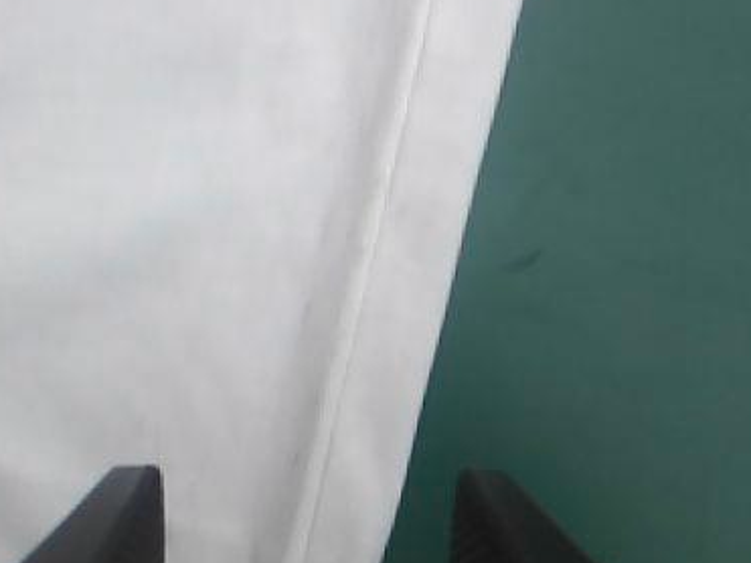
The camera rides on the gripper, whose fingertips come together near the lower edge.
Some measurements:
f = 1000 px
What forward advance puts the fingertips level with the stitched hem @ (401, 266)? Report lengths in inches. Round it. Roughly 4 in ahead of the tips.
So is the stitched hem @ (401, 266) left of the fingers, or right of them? Going by the photo, right.
